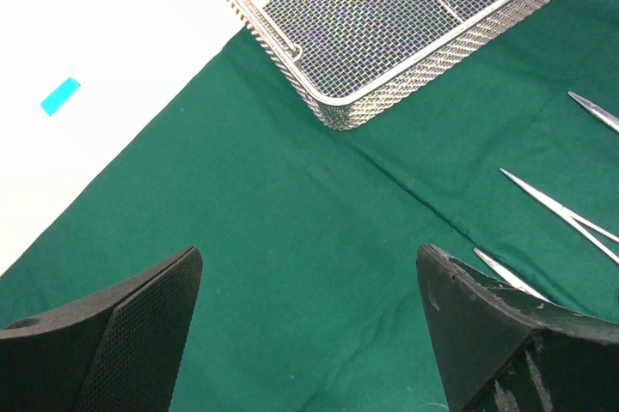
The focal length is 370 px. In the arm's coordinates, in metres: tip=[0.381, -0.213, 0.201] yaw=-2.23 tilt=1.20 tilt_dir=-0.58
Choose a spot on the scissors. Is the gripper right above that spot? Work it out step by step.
Scissors: at (579, 223)
Spot straight below the gripper: (349, 294)
Gap right in the image ≈ 0.188 m
Gap up in the image ≈ 0.055 m
Image right, in the arm's axes = (cos(yaw), sin(yaw)) = (cos(-2.23), sin(-2.23)) = (-0.612, -0.790)
Image up, in the arm's axes = (-sin(yaw), cos(yaw)) = (0.790, -0.612)
Move = gap right × image right + gap up × image up = 0.188 × (-0.612, -0.790) + 0.055 × (0.790, -0.612) = (-0.072, -0.182) m
New position = tip + move = (0.381, -0.213) + (-0.072, -0.182) = (0.309, -0.395) m
Length of the move = √((-0.072)² + (-0.182)²) = 0.196 m
Lined up (within 0.02 m)? 0.196 ≥ 0.02, so no
